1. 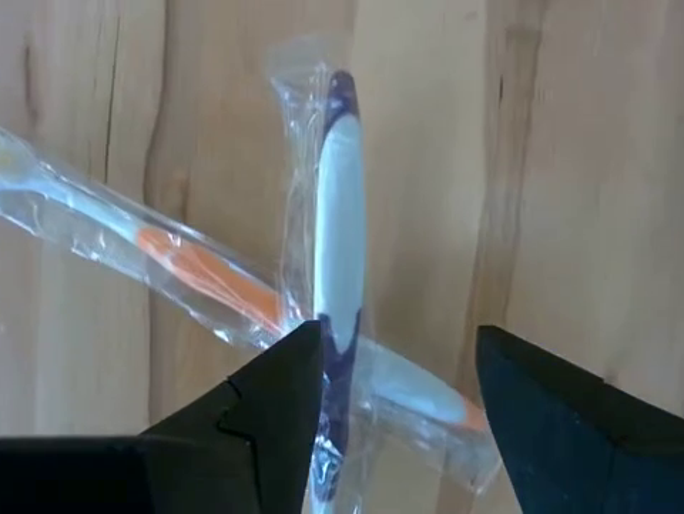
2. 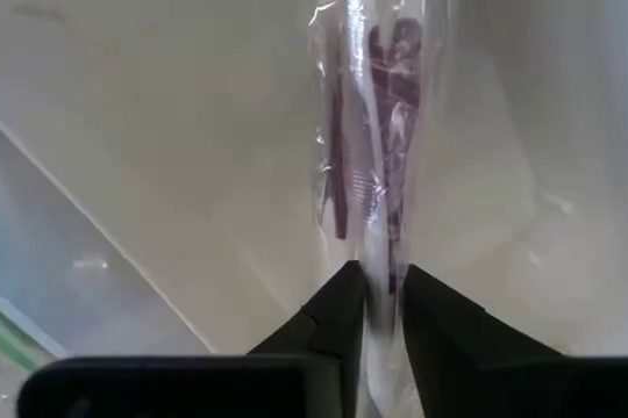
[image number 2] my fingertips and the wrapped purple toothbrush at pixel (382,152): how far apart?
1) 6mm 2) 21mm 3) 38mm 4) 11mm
3
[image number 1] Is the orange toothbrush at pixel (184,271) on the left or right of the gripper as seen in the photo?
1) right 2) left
2
